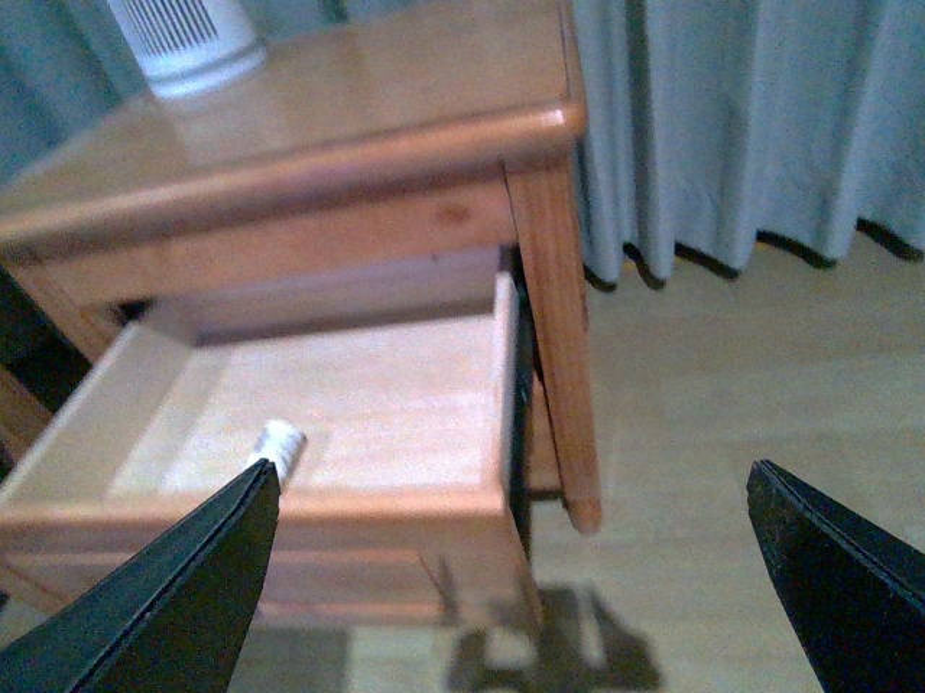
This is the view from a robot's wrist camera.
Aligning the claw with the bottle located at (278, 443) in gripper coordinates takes 5.9 in to the left and 8.2 in down.
